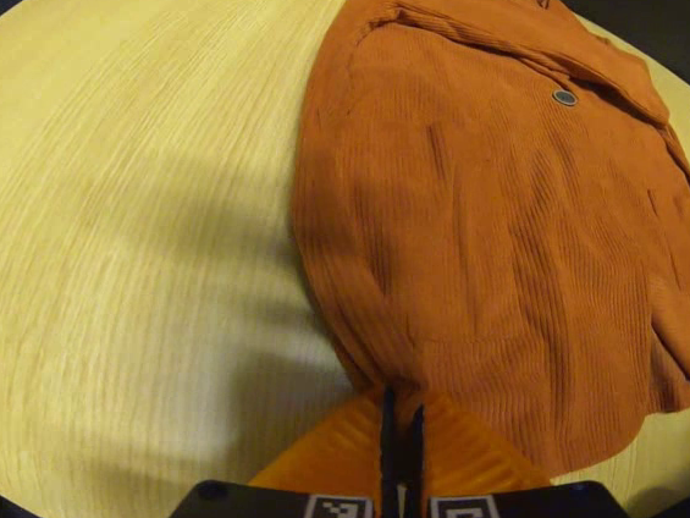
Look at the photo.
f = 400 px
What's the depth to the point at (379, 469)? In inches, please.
Close to 3.5 in.

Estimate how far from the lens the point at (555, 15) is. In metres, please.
Looks like 0.318 m.

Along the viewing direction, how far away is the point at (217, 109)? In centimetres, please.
I'd say 17.8 cm.

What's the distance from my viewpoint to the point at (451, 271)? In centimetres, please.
Its depth is about 16.4 cm.

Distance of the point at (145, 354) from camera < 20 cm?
Yes.

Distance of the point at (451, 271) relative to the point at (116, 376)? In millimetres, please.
Approximately 145 mm.

